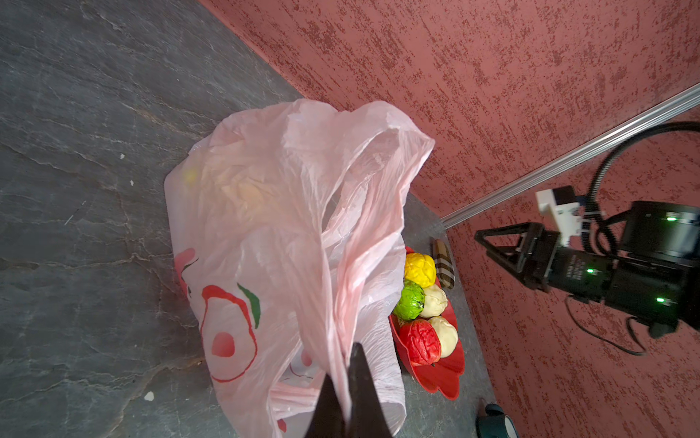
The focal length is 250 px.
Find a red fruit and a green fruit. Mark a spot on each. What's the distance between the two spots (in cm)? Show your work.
Red fruit: pixel (419, 336), depth ≈ 41.3 cm
Green fruit: pixel (409, 306), depth ≈ 44.0 cm
Gap in the image plane ≈ 4.0 cm
Depth gap = 44.0 - 41.3 = 2.7 cm
Straight-line distance = √(gap in the image plane² + depth gap²) = √(4.0² + 2.7²) = 4.8 cm
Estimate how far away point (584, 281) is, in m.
0.31
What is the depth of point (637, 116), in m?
0.69
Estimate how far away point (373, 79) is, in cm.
58.8
